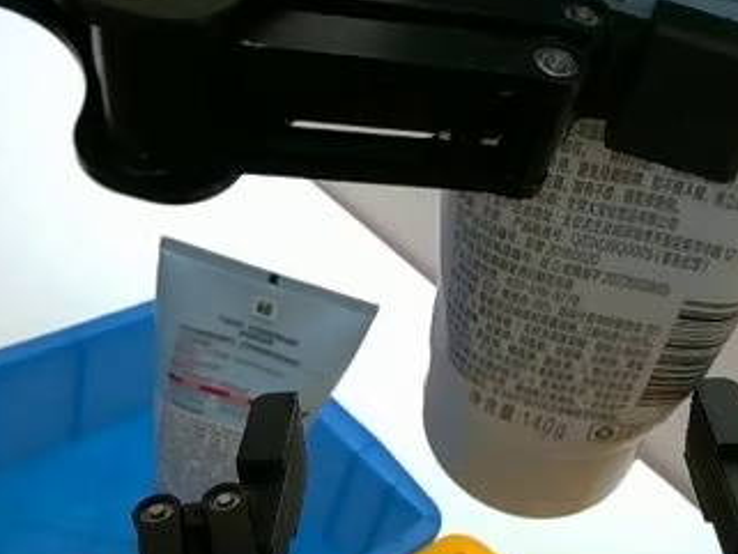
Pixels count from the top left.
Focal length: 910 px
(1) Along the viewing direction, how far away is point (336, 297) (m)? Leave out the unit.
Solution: 0.297
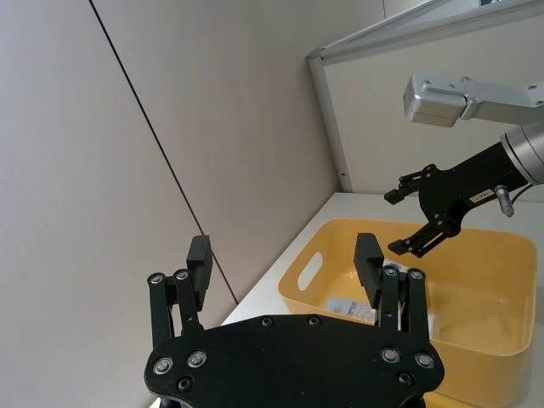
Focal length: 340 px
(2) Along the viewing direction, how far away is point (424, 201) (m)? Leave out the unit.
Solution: 0.355
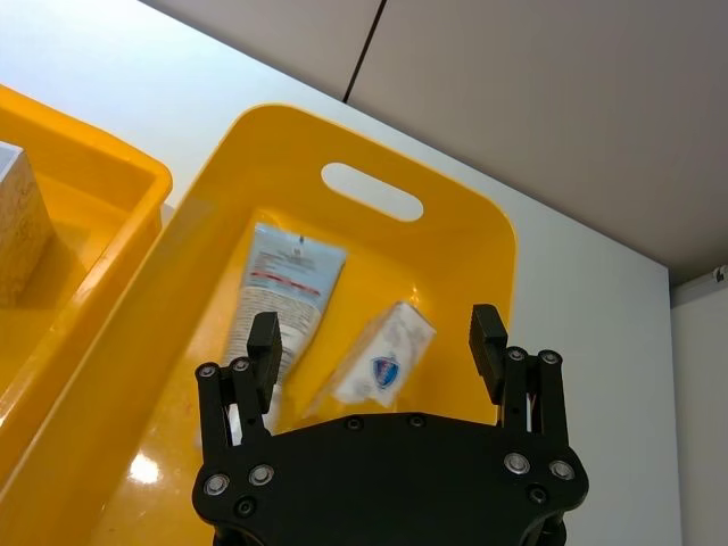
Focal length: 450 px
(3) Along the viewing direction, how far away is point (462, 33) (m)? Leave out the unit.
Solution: 0.343
